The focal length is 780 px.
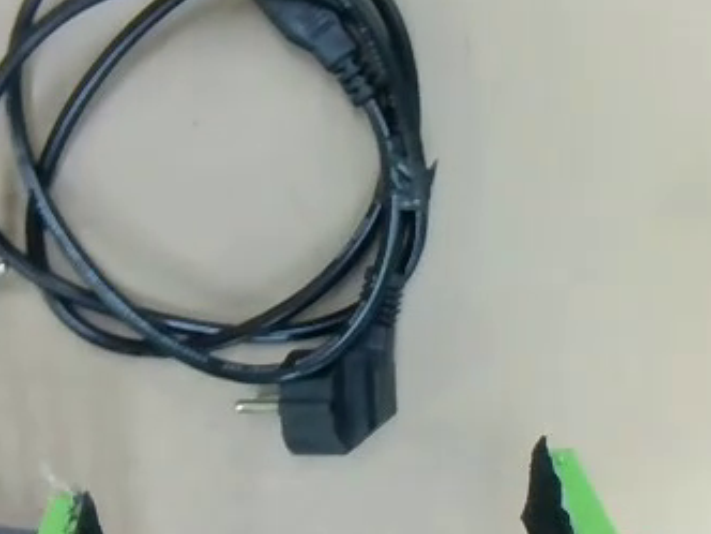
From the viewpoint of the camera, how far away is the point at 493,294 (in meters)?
0.278

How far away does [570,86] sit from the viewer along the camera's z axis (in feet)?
0.865

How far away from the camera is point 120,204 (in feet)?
0.886

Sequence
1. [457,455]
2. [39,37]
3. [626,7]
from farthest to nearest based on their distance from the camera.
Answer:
[457,455] → [626,7] → [39,37]

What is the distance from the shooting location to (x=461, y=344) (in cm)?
28.2

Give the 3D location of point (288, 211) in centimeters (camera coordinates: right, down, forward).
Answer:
(-2.4, -2.0, 27.1)

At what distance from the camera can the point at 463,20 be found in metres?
0.259

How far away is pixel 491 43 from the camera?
26.1 centimetres

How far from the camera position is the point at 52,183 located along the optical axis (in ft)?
0.879

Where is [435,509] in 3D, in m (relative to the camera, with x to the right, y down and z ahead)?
(0.032, 0.095, 0.295)

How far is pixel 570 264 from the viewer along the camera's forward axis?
0.907 feet

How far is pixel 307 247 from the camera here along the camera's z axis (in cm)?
27.4

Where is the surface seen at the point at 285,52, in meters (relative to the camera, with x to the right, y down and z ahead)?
(-0.024, -0.074, 0.260)

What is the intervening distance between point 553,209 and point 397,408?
93 mm

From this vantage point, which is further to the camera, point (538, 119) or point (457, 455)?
point (457, 455)

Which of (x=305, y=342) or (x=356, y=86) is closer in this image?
(x=356, y=86)

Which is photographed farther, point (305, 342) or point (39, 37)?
point (305, 342)

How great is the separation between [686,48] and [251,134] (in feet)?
0.529

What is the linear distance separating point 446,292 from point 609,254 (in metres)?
0.062

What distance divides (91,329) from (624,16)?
8.83 inches

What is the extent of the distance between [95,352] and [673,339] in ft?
0.725

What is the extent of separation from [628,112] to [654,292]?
0.068 meters

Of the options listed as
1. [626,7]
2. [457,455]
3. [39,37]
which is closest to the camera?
[39,37]
